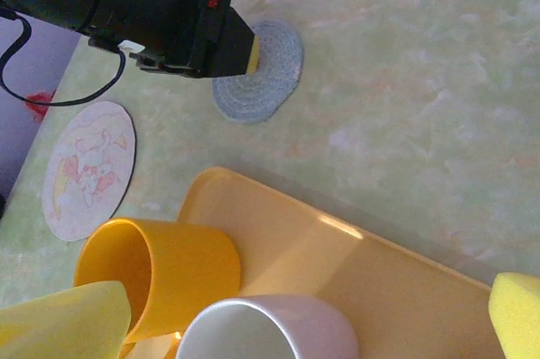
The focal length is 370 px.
Would you say the tray at pixel column 374, row 274 is less than 430 mm from the gripper's fingertips?
Yes.
distance left right from fingers to the yellow cup at pixel column 160, row 268? Answer in a sentence.
The lateral shift required before the jaws line up with the yellow cup at pixel column 160, row 268 is 90 mm left.
How far ahead of the fingertips is the yellow cup at pixel column 160, row 268, measured along the gripper's pointing direction? Answer in a sentence.
The yellow cup at pixel column 160, row 268 lies ahead of the gripper tips, along the gripper axis, by 105 mm.
How far forward is the white cup at pixel column 267, row 342, measured from the fingertips along where the gripper points? Answer in a sentence.
The axial distance from the jaws to the white cup at pixel column 267, row 342 is 98 mm.
